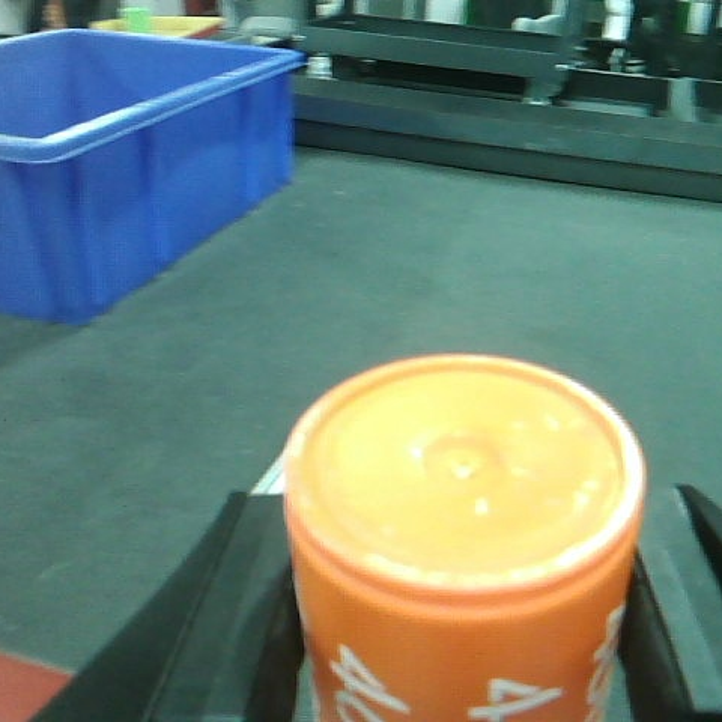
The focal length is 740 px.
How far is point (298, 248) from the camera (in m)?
0.863
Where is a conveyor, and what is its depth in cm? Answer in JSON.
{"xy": [679, 330], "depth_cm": 74.2}
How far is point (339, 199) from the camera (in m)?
1.005
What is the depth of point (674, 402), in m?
0.634
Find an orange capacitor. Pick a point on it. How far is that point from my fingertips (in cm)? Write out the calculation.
Where the fingertips would meet: pixel (451, 521), depth ≈ 12.0 cm
Orange capacitor: pixel (464, 474), depth ≈ 9.1 cm
Ahead = object depth − fingertip depth = 9.1 − 12.0 = -2.9 cm
Right of the fingertips ≈ 0.1 cm
Down from the fingertips ≈ -1.3 cm
Distance = √(ahead² + right² + down²) = √((-2.9)² + 0.1² + (-1.3)²) = 3.2 cm
